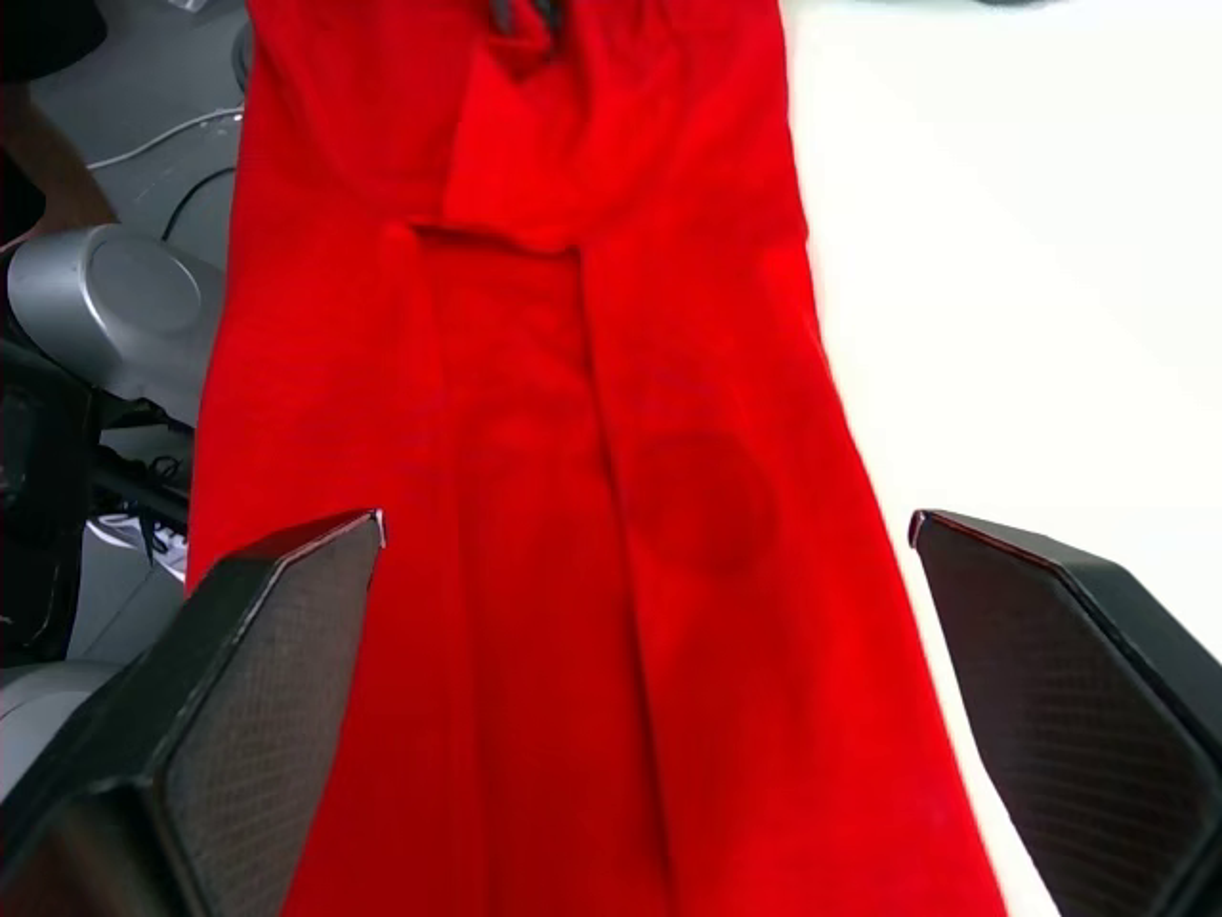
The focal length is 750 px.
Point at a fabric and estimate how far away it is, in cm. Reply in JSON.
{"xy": [520, 329], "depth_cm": 22.2}
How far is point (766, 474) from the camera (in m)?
0.194
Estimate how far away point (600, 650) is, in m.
0.171
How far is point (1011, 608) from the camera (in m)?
0.079
